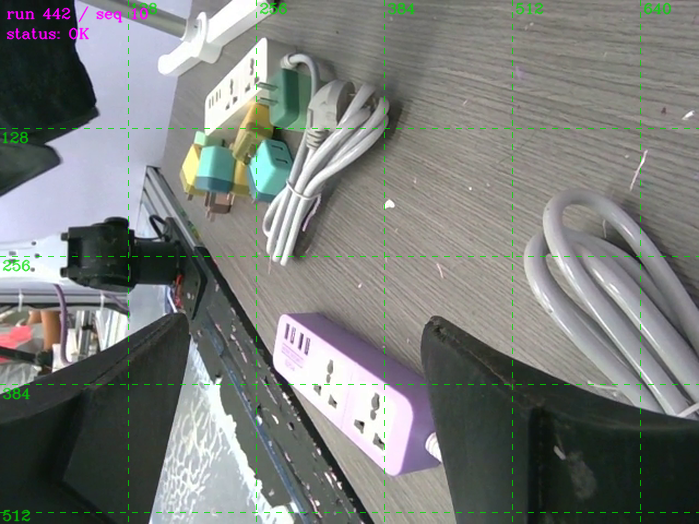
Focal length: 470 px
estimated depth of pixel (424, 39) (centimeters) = 30.7
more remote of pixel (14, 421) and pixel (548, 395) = pixel (548, 395)
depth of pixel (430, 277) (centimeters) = 29.2
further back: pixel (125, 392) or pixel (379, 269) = pixel (379, 269)
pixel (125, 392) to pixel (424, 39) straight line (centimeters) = 28.7
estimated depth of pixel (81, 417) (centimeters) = 7.8
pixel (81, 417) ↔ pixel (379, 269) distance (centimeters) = 26.3
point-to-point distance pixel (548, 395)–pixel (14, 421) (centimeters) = 8.4
